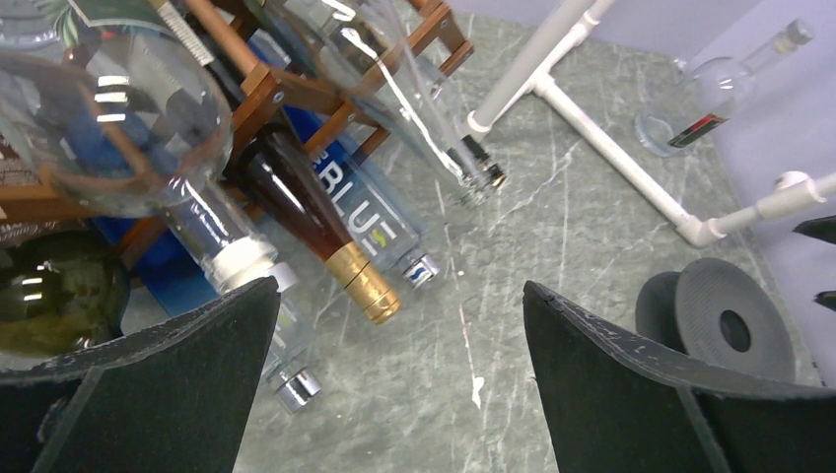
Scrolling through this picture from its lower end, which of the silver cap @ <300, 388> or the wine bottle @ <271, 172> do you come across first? The silver cap
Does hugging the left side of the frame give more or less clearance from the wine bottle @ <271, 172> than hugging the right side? Less
